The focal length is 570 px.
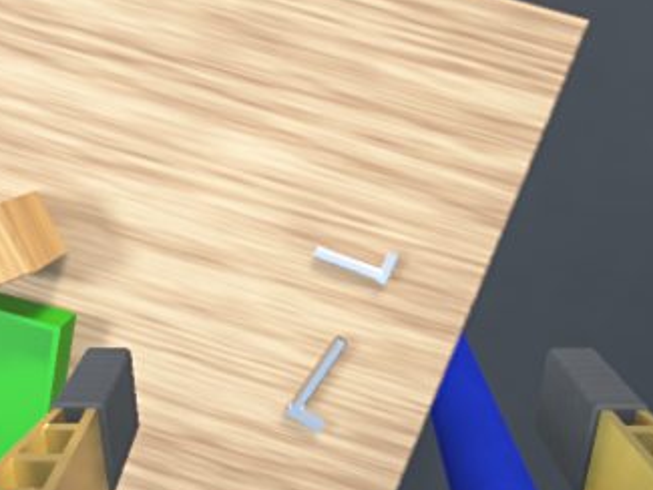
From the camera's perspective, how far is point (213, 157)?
315 mm

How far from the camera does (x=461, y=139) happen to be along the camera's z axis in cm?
30.9

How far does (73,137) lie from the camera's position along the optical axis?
314 millimetres

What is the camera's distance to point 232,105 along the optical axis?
1.007ft

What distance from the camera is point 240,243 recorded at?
0.33m

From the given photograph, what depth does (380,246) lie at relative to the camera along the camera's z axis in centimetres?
32.7

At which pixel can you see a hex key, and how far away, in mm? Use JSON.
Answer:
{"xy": [360, 266], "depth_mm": 325}

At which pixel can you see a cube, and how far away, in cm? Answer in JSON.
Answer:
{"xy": [3, 241], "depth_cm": 29.0}

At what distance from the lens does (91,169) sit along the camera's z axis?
0.32m

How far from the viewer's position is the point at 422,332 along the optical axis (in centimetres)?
34.1
